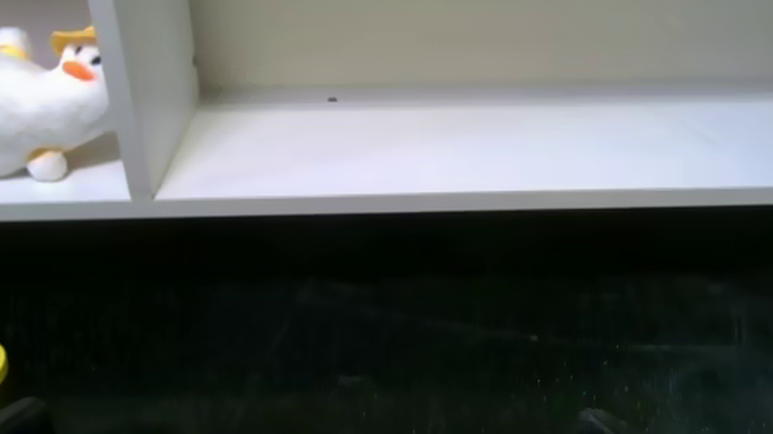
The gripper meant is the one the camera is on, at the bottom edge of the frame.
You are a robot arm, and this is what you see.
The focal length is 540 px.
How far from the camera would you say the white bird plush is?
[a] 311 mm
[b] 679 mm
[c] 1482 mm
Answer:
[a] 311 mm
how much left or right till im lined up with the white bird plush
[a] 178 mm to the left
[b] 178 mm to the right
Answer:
[a] 178 mm to the left
